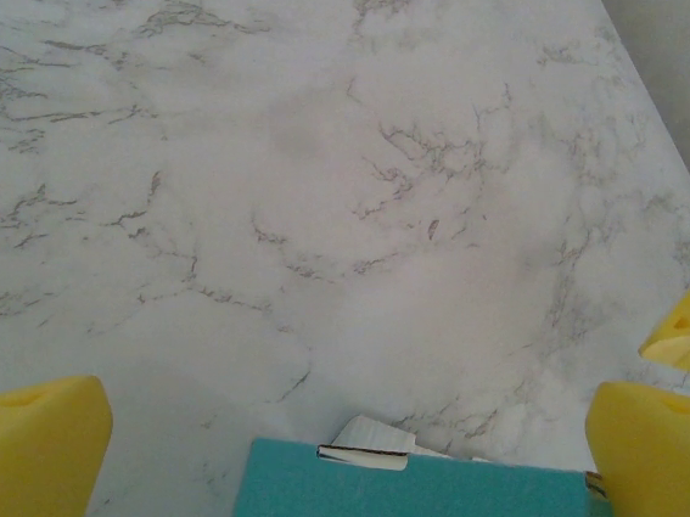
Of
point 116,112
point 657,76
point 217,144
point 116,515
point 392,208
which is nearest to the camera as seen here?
point 116,515

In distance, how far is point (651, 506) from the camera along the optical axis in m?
0.08

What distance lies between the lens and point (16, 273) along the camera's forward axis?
15.1cm

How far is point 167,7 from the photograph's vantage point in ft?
0.68

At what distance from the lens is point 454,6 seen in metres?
0.34

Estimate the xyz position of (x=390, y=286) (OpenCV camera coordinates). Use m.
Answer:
(0.023, 0.014, 0.239)

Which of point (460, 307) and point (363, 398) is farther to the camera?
point (460, 307)

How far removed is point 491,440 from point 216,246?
0.577 ft

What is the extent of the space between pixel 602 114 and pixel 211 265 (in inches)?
16.09

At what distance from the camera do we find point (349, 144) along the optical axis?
247 millimetres

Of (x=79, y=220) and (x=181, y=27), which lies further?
(x=181, y=27)

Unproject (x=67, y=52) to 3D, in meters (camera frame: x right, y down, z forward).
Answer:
(-0.105, -0.077, 0.177)

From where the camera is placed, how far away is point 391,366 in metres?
0.23

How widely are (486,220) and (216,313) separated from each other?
18.3 centimetres

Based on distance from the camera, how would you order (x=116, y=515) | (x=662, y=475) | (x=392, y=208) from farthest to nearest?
(x=392, y=208), (x=116, y=515), (x=662, y=475)

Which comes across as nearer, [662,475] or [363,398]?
[662,475]

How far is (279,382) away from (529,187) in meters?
0.23

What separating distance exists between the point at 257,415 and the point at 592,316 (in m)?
0.26

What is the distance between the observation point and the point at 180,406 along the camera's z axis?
16.9 centimetres

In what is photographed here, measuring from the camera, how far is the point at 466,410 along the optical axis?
0.815ft

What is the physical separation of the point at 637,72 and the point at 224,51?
49.5cm

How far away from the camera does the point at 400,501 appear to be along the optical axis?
0.11 metres

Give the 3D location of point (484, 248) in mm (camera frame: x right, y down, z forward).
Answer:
(85, -6, 289)
